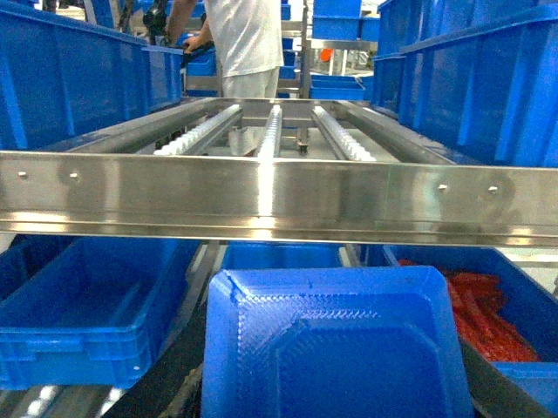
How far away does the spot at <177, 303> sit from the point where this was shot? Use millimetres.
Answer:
It's about 1025 millimetres away.
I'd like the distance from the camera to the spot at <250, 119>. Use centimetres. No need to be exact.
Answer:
About 132 centimetres from the camera.
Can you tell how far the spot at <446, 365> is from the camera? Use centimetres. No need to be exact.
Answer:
I'd say 6 centimetres.
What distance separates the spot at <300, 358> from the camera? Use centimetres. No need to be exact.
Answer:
The camera is 6 centimetres from the spot at <300, 358>.
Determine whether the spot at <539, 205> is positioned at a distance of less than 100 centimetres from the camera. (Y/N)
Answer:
Y
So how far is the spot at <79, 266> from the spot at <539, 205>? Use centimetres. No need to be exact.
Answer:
The distance is about 114 centimetres.
